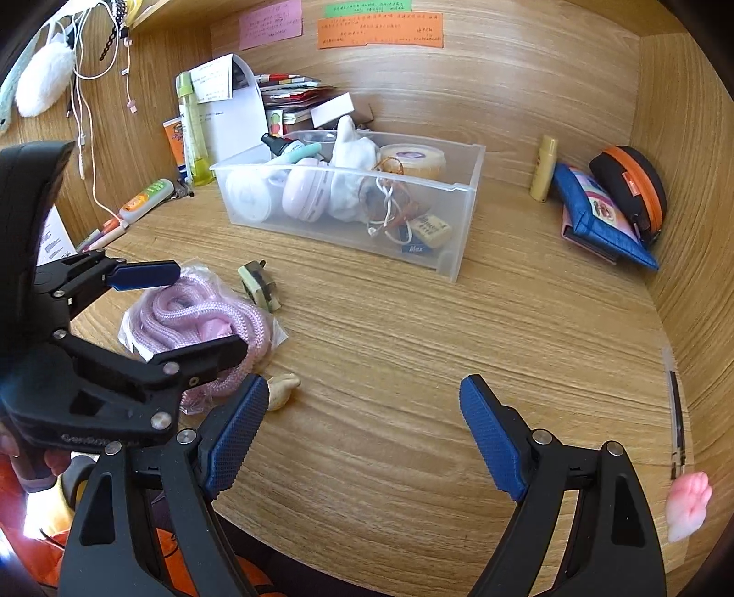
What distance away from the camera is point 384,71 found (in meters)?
0.34

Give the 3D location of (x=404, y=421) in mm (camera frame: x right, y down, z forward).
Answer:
(22, 61, 138)

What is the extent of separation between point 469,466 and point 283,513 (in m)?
0.09

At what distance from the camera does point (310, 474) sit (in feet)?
0.39

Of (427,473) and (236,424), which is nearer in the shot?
(236,424)

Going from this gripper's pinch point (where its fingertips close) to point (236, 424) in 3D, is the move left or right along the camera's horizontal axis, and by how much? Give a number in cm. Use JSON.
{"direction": "left", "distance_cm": 4.1}

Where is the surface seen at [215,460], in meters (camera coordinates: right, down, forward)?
(-0.040, 0.042, 0.061)

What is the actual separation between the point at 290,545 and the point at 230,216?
1.017ft

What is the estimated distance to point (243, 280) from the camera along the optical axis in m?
0.19

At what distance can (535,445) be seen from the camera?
65 mm

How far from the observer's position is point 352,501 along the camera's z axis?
10.8cm

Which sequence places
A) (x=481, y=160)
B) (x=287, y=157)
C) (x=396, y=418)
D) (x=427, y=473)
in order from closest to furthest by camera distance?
(x=427, y=473) < (x=396, y=418) < (x=481, y=160) < (x=287, y=157)

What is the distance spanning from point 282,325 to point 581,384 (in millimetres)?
209

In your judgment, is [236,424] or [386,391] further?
[386,391]

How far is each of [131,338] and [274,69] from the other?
1.713 ft

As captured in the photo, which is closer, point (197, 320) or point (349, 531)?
point (349, 531)

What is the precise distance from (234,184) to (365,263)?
0.519ft

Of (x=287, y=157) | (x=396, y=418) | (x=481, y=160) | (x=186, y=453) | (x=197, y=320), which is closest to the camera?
(x=186, y=453)

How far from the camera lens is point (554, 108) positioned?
0.27 metres

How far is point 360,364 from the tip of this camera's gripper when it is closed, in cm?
3.6

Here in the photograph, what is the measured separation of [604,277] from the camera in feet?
0.73

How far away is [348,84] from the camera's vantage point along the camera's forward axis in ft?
1.22

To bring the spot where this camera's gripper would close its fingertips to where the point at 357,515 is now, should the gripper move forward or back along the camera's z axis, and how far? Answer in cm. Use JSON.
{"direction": "back", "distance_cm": 2.6}

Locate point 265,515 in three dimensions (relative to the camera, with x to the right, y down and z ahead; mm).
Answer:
(-46, 98, 101)

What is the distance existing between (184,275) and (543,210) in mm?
433

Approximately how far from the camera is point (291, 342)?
0.18 meters

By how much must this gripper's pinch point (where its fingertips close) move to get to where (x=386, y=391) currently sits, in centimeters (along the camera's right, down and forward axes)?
(1.2, 1.1, 2.2)
